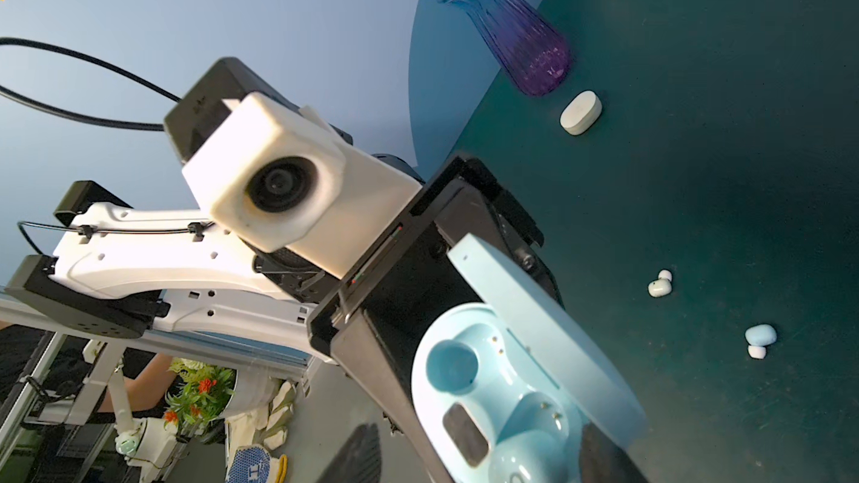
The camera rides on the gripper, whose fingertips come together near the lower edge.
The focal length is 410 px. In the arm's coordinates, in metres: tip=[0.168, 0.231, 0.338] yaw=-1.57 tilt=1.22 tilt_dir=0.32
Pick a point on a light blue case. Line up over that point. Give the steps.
Light blue case: pixel (504, 359)
Where the gripper would land: (513, 455)
Offset right in the image ~ -0.002 m
Offset up in the image ~ 0.022 m
Image right, in the arm's axes = (cos(yaw), sin(yaw)) = (cos(-1.57), sin(-1.57)) = (0.001, -1.000)
Image up, in the arm's axes = (-sin(yaw), cos(yaw)) = (1.000, 0.001)
Move = offset right * image right + offset up * image up = -0.002 * (0.001, -1.000) + 0.022 * (1.000, 0.001) = (0.022, 0.002) m
New position = tip + move = (0.168, 0.231) + (0.022, 0.002) = (0.190, 0.233) m
Distance to move = sqrt(0.022**2 + 0.002**2) = 0.022 m
Lined up before the move (within 0.02 m)? 0.022 >= 0.02, so no
